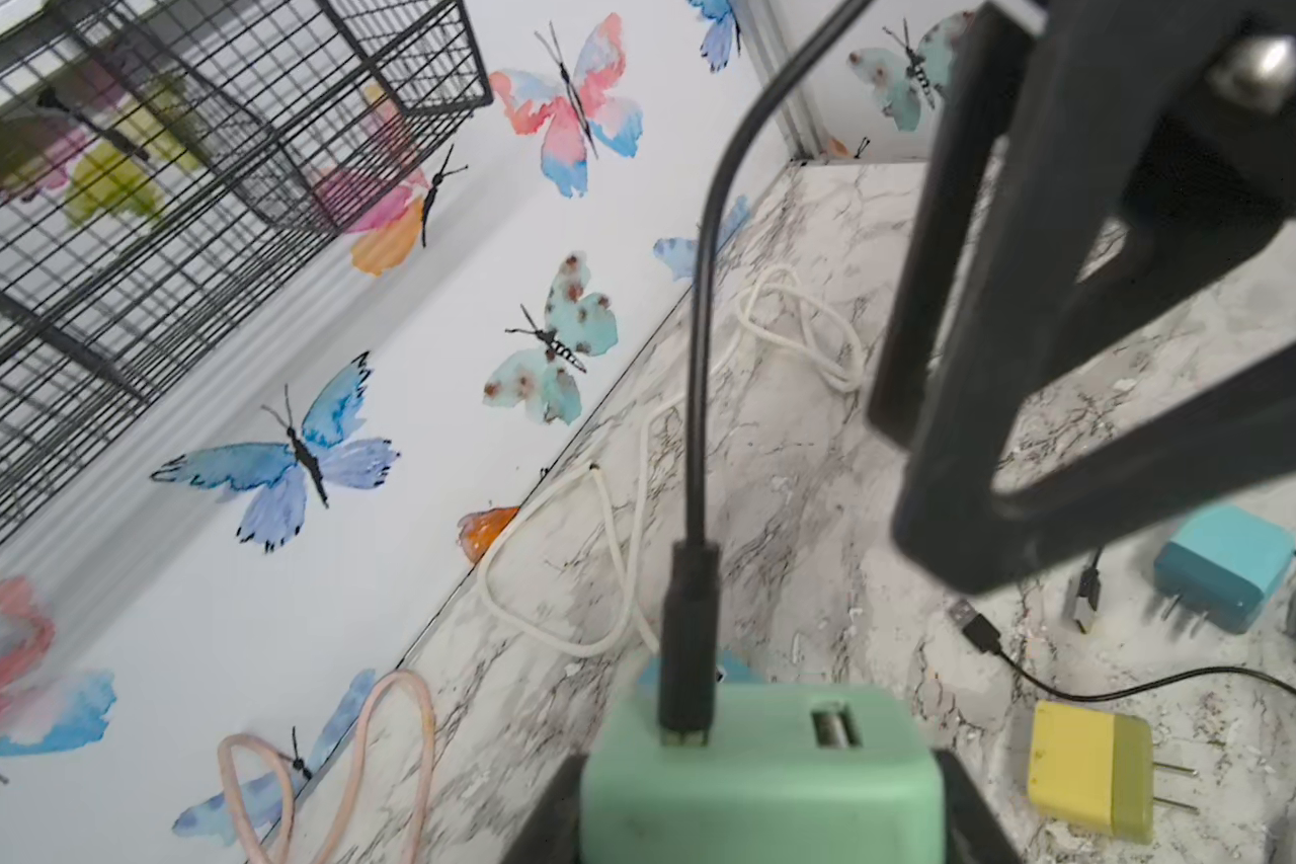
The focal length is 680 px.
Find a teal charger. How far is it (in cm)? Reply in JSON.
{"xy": [1221, 566], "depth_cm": 30.5}
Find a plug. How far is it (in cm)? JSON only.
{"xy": [1092, 769], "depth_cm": 27.9}
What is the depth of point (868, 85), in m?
0.721
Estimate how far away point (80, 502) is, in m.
0.394
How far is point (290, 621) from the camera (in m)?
0.488
